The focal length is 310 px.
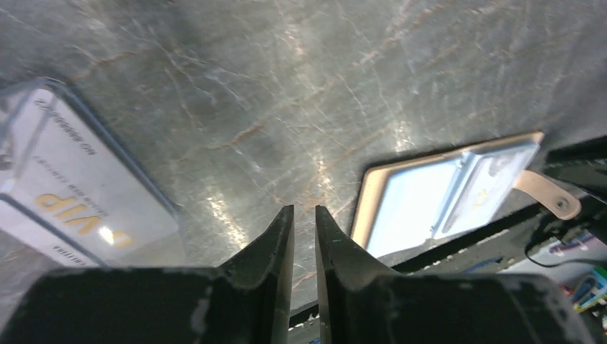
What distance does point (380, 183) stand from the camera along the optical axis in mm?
209

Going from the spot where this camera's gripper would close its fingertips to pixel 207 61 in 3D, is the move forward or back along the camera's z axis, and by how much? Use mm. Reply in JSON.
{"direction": "back", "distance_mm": 25}

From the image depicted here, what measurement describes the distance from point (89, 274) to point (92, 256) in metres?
0.17

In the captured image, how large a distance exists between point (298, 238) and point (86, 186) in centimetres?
13.1

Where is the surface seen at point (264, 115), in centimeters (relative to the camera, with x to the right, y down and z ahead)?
(-2.1, -2.8, 14.8)

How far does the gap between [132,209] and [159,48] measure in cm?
8.4

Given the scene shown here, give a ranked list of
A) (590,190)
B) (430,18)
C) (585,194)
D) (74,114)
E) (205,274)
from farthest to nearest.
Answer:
(585,194) → (590,190) → (430,18) → (74,114) → (205,274)

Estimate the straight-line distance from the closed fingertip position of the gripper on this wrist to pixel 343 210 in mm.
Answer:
74

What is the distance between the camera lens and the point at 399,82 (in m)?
0.16

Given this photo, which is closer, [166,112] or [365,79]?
[166,112]

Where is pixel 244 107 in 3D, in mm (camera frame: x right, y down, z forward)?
(-29, -30, 142)

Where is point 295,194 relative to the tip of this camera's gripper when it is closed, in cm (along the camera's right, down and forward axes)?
(-0.6, -0.5, 4.1)

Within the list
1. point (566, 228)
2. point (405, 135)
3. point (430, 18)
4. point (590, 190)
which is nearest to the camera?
point (430, 18)

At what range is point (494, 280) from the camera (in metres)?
0.03

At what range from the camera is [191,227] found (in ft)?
0.58

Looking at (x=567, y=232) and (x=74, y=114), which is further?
(x=567, y=232)

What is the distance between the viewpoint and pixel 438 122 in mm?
195

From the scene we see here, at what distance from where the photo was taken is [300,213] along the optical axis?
205 millimetres

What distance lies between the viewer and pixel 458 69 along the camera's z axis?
0.17m

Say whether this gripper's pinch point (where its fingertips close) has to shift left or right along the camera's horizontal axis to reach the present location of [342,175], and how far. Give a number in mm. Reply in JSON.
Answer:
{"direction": "right", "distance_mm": 23}

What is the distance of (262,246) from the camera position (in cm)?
9.3

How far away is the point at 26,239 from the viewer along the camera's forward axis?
0.474 feet

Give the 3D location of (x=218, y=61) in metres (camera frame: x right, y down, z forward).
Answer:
(-0.036, -0.045, 0.125)

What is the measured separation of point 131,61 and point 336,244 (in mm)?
99

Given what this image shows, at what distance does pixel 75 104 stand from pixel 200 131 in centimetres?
4.7

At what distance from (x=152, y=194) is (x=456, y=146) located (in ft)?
0.64
